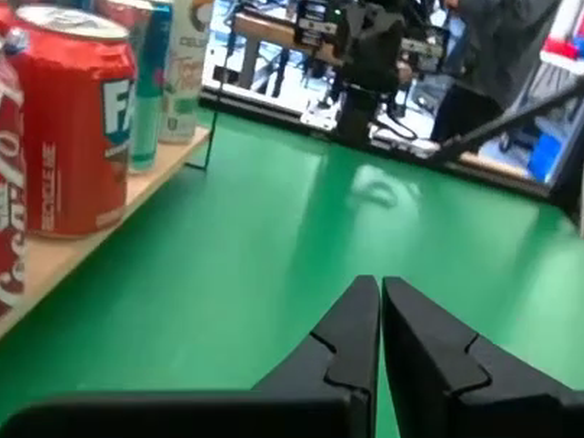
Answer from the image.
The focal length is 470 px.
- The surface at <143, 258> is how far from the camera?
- Its depth is about 37.5cm.
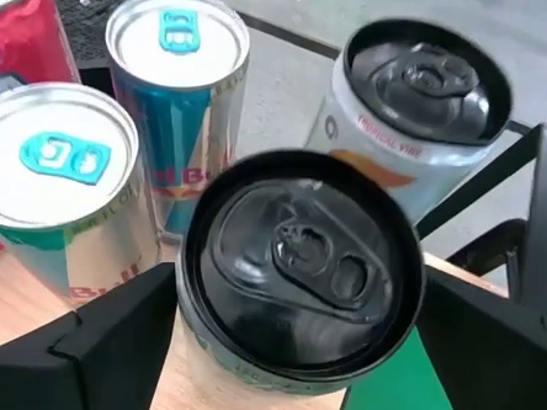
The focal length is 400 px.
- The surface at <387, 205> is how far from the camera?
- Its depth is about 10.0cm.
